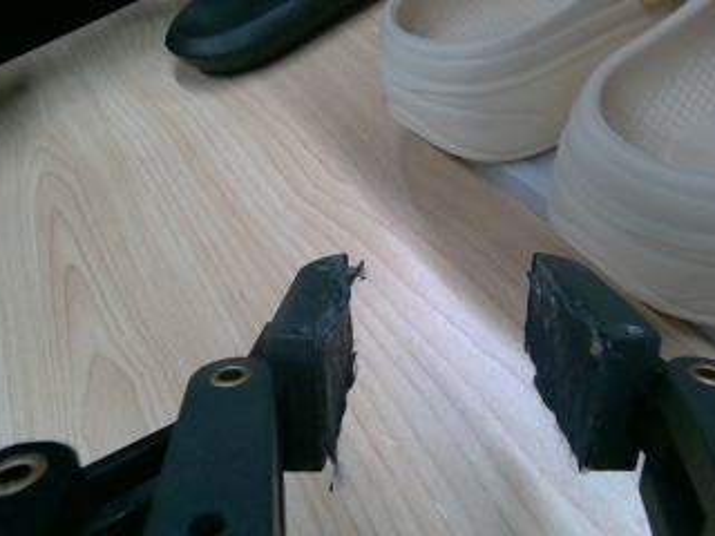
[INFO] which nearer pixel (45,369) or the clogs at (644,135): clogs at (644,135)
[INFO] camera depth of pixel (698,168) (m): 0.136
[INFO] farther from lens, pixel (226,144) or pixel (537,228): pixel (226,144)
[INFO] closer to camera (pixel (497,211) vs pixel (253,186)): pixel (497,211)
[INFO] camera-to-pixel (369,197) distance (m): 0.220
[INFO] pixel (698,168) distance from the clogs at (644,135) (m): 0.019
